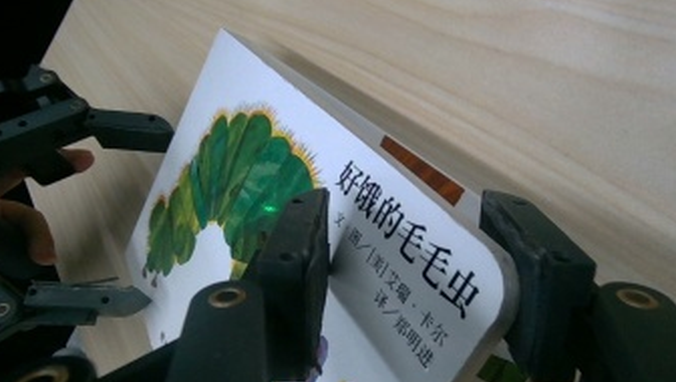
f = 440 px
What's the z-distance of the book @ 236,173 from the camera? Answer: 17.0 centimeters
Please tell me the depth of pixel 556,3 as seen from the camera. Answer: 14.0 centimeters
What is the distance between pixel 427,278 and pixel 194,13, measured point to point? Answer: 26.3 centimeters
Does the camera see pixel 15,210 at a greater distance than pixel 385,262? Answer: Yes
